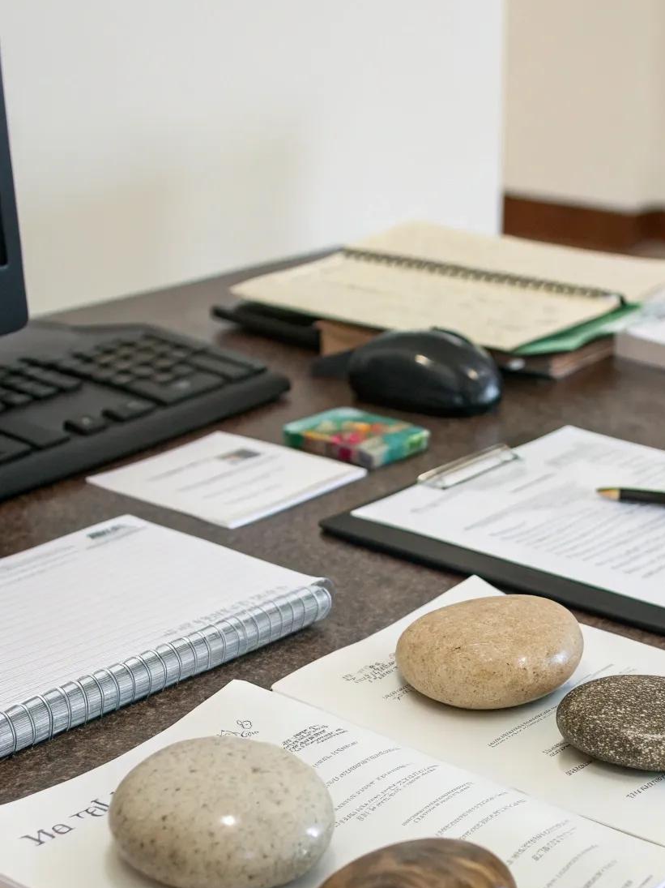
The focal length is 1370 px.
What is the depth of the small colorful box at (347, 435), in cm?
95.8
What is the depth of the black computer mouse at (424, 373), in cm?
102.4
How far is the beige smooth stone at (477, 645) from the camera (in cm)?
61.9
